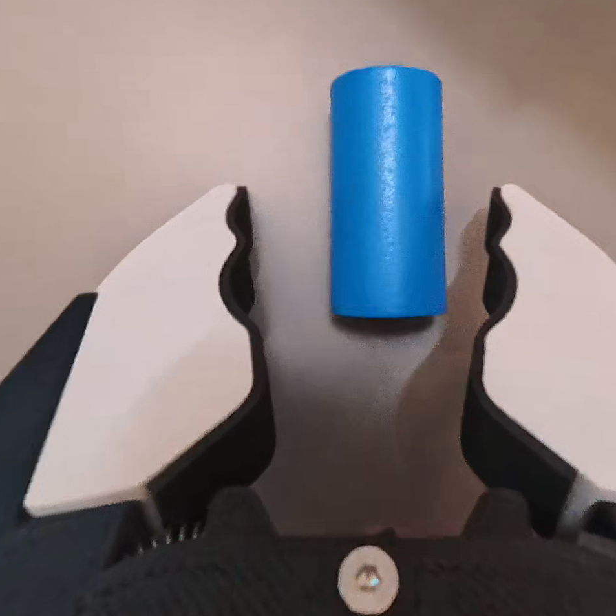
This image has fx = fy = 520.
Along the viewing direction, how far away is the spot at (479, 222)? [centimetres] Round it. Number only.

15

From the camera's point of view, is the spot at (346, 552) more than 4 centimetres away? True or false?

True.

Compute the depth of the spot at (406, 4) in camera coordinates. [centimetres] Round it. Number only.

14

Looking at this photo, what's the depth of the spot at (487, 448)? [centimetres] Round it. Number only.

8

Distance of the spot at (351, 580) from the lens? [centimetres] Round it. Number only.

6

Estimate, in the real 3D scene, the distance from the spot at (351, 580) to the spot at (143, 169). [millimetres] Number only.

120

